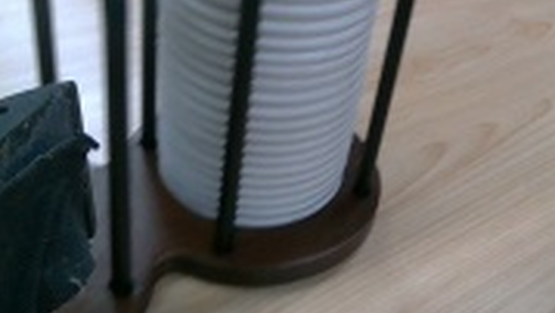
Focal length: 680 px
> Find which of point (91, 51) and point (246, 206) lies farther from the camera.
Point (91, 51) lies farther out.
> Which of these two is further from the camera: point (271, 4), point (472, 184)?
Point (472, 184) is the farther one.
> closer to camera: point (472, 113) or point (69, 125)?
That would be point (69, 125).
